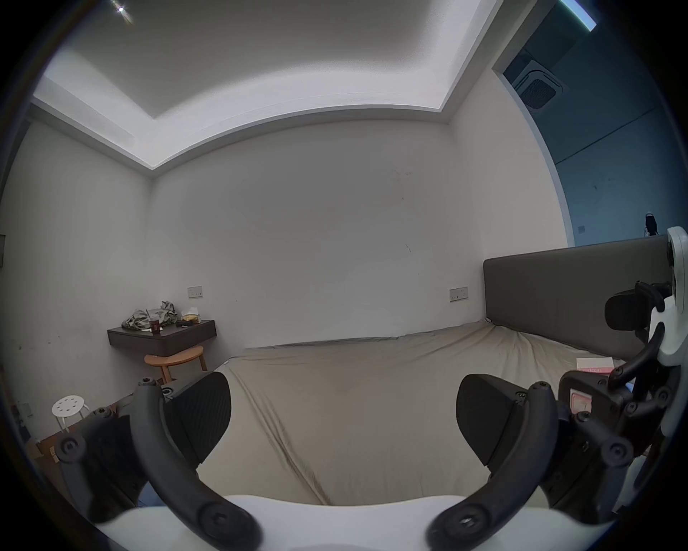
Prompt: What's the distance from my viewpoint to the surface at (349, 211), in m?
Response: About 1.493 m

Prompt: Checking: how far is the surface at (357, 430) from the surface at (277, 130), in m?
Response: About 2.158 m

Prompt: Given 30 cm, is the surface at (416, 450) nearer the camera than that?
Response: Nope

